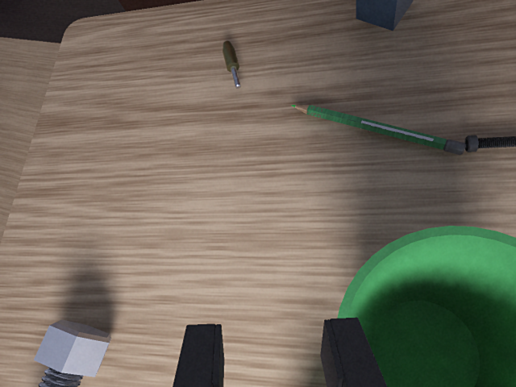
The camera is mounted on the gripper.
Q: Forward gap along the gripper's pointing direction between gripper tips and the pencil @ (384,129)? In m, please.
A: 0.141 m
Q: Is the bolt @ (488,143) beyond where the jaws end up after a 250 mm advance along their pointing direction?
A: No
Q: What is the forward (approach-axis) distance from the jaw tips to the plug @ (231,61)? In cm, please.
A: 20.8 cm
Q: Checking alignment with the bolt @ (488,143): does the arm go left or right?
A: Right
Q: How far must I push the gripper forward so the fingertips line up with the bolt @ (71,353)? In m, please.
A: 0.060 m
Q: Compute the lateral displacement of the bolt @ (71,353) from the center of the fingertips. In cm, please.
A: Left: 9.4 cm
